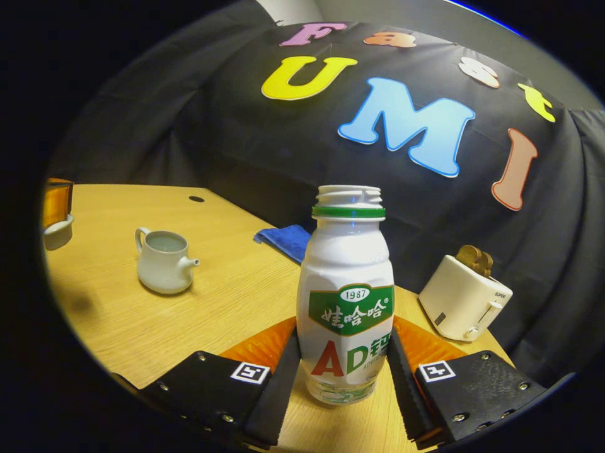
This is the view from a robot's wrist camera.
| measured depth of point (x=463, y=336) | 23.3 centimeters |
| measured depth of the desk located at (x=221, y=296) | 25.7 centimeters |
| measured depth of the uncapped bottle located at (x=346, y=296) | 8.3 centimeters |
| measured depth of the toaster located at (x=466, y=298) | 24.3 centimeters |
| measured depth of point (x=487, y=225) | 37.3 centimeters |
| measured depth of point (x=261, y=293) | 30.2 centimeters |
